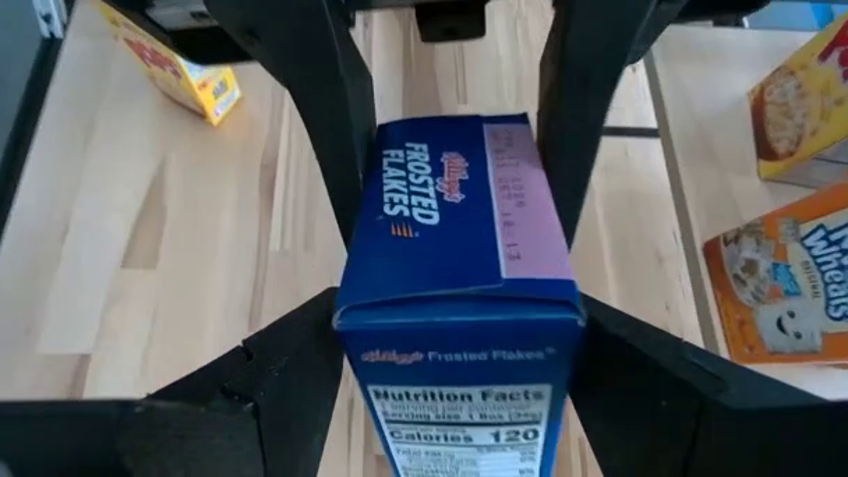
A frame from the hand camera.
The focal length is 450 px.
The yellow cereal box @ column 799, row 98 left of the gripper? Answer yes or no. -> No
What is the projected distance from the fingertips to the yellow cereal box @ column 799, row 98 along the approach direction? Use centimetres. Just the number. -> 18.2
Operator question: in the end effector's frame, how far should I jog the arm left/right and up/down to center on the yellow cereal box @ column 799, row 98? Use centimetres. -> 22.2 to the right, then 3.3 up
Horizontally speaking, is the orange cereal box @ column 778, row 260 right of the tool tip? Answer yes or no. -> Yes
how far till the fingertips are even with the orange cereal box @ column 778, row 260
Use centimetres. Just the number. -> 10.8
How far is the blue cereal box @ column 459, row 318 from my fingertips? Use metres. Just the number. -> 0.033
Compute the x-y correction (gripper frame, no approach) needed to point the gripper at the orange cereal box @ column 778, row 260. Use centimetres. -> 17.3 to the right, then 3.9 down
